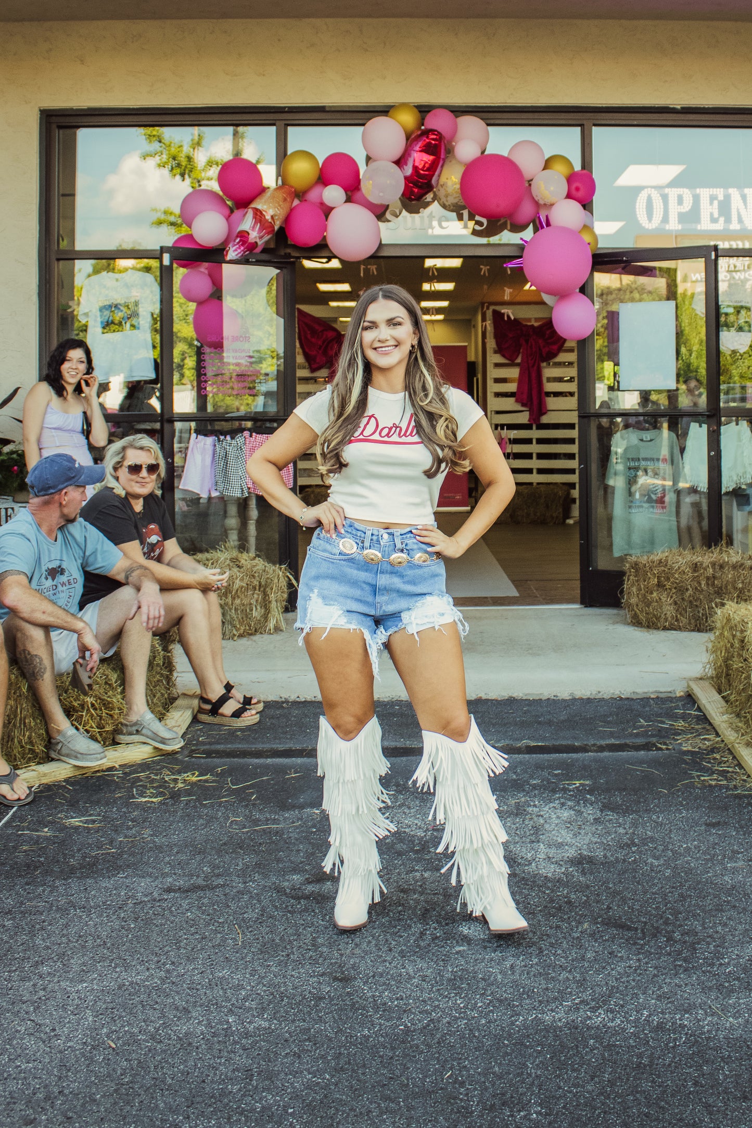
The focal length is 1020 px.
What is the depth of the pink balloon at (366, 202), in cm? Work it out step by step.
Endpoints: (351, 192), (384, 211)
True size ≈ 23.9 cm
Size in the image = sqrt((384 - 351)^2 + (211 - 192)^2) = 38 px
Distance from the camera = focal length * true size / size in the image = 1020 * 23.9 / 38 = 641.5 cm
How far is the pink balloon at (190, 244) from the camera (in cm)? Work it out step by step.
Endpoints: (188, 233), (188, 268)
True size ≈ 23.5 cm
Size in the image = 268 - 233 = 35 px
Distance from the camera = focal length * true size / size in the image = 1020 * 23.5 / 35 = 684.9 cm
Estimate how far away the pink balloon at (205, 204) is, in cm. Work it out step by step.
Endpoints: (179, 209), (230, 209)
True size ≈ 33.0 cm
Size in the image = 230 - 179 = 51 px
Distance from the camera = focal length * true size / size in the image = 1020 * 33.0 / 51 = 660.0 cm
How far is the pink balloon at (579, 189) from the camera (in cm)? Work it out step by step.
Endpoints: (581, 169), (581, 204)
True size ≈ 22.3 cm
Size in the image = 204 - 169 = 35 px
Distance from the camera = focal length * true size / size in the image = 1020 * 22.3 / 35 = 649.9 cm
